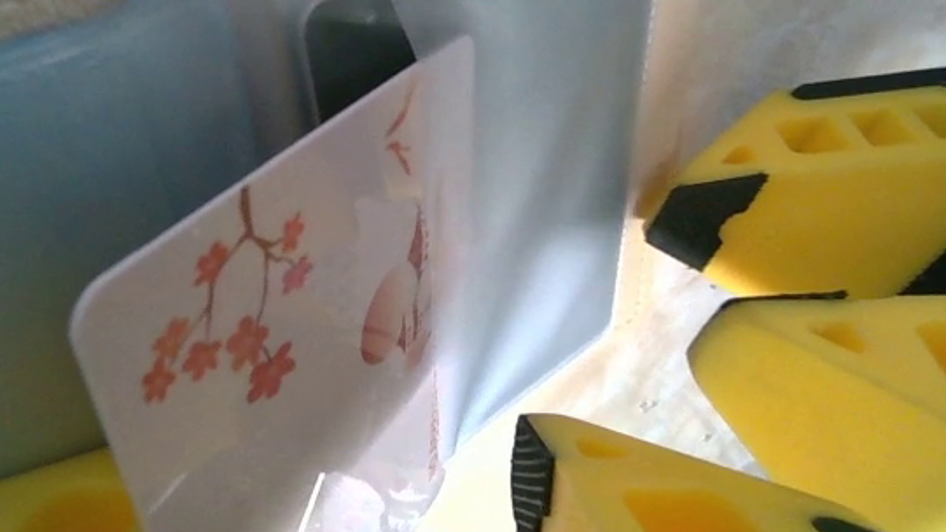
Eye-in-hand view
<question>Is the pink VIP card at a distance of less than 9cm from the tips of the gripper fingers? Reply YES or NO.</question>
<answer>YES</answer>
